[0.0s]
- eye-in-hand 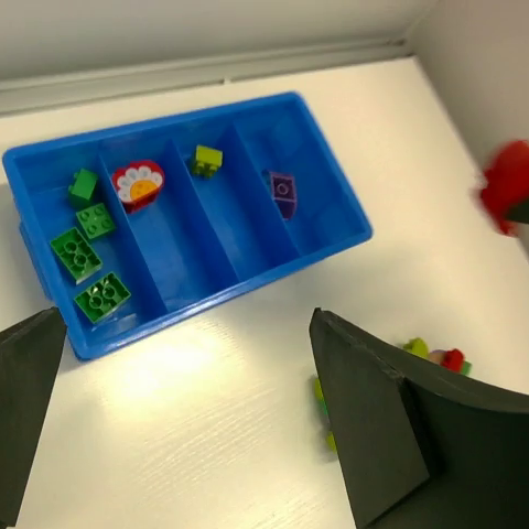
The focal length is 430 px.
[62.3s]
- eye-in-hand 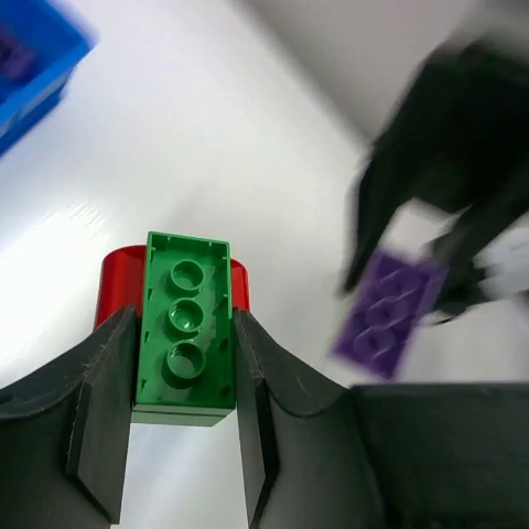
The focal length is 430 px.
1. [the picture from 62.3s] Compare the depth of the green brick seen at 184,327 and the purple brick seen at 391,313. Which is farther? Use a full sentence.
Out of the green brick seen at 184,327 and the purple brick seen at 391,313, the one further from the camera is the purple brick.
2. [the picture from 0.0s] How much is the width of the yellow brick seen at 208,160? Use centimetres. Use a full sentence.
The yellow brick seen at 208,160 is approximately 3.5 centimeters in width.
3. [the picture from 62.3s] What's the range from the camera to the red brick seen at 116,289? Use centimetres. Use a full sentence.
The depth of the red brick seen at 116,289 is 16.3 centimeters.
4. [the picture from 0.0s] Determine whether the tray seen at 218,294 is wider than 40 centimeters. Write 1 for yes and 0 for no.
0
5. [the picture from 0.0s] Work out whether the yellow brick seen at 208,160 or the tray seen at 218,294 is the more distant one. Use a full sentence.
Of the yellow brick seen at 208,160 and the tray seen at 218,294, the camera is farther from the yellow brick.
